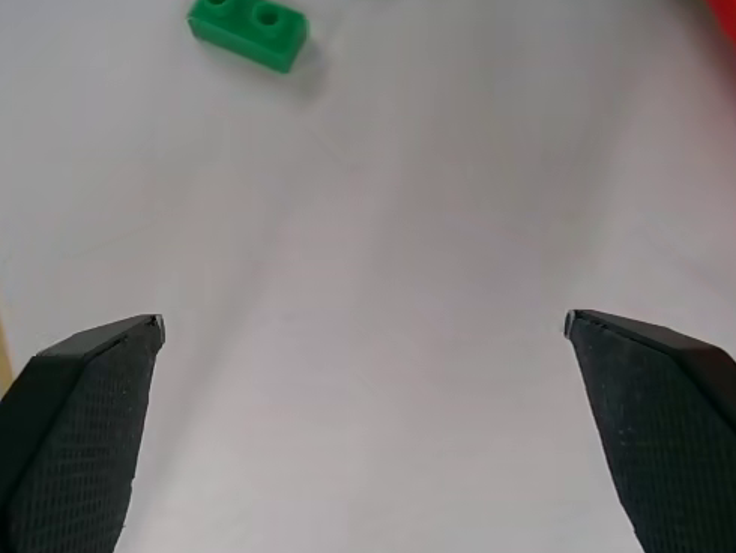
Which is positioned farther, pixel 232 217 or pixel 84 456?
pixel 232 217

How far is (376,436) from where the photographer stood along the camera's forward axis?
15.7cm

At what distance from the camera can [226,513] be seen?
152 mm

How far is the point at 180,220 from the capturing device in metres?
0.171

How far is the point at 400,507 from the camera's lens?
0.500 ft

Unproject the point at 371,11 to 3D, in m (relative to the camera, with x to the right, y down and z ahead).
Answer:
(0.001, -0.085, 0.191)

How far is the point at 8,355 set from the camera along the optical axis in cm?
16.0

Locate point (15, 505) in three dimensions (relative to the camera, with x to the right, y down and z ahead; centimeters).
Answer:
(-3.4, 2.2, 5.5)

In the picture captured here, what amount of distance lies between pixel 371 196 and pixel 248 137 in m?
0.042

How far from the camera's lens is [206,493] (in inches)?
6.01

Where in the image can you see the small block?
(250, 23)

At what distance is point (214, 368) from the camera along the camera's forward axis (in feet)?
0.528

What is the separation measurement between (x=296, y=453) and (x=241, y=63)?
119mm

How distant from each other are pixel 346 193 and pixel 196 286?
51 millimetres

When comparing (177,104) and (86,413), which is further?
(177,104)

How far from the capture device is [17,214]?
0.173 meters

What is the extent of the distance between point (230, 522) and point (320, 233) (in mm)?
82
